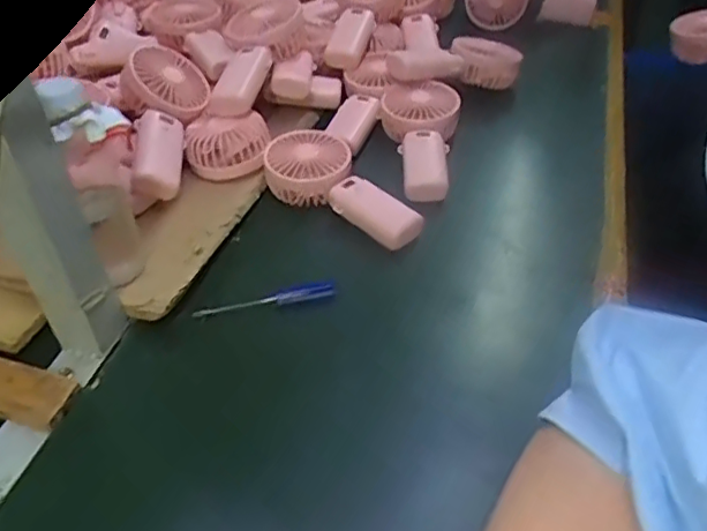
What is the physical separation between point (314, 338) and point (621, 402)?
30.4cm

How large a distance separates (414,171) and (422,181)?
0.018 m

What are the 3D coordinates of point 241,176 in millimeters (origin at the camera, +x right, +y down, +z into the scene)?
(-113, -90, 664)

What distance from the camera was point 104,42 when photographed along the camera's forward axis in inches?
28.45

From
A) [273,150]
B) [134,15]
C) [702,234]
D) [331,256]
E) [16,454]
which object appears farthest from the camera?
[702,234]

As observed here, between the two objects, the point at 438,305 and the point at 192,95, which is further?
the point at 192,95

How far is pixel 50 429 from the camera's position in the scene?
47.9 cm

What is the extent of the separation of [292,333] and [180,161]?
20.8 cm

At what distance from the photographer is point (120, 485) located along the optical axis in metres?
0.479

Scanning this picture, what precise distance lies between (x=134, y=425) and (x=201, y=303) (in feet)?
0.376

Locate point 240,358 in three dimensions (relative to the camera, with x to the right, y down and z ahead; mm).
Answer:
(-93, 77, 543)

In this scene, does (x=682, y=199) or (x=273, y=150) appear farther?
(x=682, y=199)

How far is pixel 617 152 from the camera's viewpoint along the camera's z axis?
0.707 metres

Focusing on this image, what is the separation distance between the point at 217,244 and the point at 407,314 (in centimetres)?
18.6

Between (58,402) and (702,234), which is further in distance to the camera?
(702,234)

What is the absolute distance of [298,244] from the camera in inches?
24.27

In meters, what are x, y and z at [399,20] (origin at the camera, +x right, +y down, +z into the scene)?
(0.061, -0.322, 0.863)

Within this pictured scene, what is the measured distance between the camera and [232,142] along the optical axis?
2.141 feet

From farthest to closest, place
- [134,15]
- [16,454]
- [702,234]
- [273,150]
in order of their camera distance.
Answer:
[702,234], [134,15], [273,150], [16,454]

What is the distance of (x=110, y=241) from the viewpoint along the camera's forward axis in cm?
52.1

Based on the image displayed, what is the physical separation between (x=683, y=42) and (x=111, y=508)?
29.71 inches

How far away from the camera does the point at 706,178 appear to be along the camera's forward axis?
2.985 ft

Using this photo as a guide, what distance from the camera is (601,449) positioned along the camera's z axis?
11.65 inches
